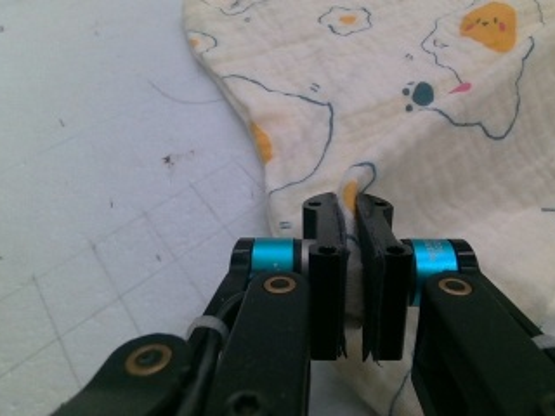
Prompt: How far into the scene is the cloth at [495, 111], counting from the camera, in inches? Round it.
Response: 5

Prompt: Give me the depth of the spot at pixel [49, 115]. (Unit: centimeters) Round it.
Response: 17

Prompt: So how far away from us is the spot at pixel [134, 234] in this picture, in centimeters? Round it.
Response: 13

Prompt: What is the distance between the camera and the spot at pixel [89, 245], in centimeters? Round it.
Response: 13

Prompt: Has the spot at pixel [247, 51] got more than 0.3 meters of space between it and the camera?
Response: no

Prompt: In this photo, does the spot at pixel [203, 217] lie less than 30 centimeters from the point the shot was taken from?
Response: yes

